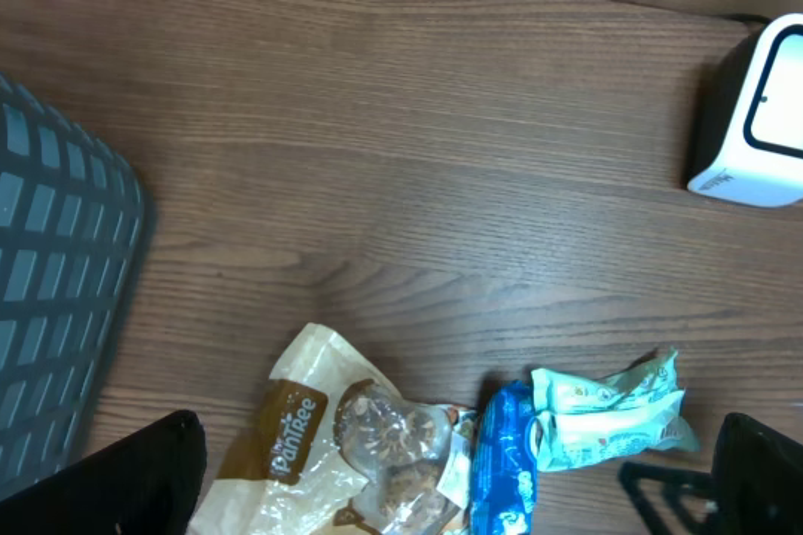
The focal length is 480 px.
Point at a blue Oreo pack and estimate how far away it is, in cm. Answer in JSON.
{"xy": [504, 459], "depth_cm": 35.0}
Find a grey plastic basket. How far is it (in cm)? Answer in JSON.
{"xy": [61, 201], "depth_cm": 26.8}
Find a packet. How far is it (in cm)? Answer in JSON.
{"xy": [347, 465], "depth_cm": 34.9}
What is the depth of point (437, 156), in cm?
40.4
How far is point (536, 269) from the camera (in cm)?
40.3
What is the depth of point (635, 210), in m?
0.410
